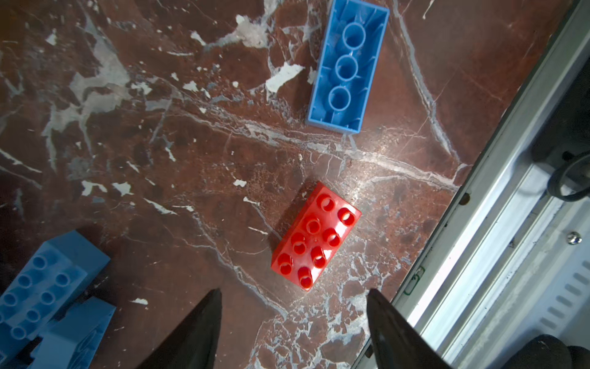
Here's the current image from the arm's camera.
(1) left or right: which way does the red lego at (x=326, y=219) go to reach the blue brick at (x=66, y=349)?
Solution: Left
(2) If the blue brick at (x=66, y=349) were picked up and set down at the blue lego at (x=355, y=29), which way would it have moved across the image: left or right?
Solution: Right
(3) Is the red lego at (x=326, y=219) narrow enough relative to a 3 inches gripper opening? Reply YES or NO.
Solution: YES
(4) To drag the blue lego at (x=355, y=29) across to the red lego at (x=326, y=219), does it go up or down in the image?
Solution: Down
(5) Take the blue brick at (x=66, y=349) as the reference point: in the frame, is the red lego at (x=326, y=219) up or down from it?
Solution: Up
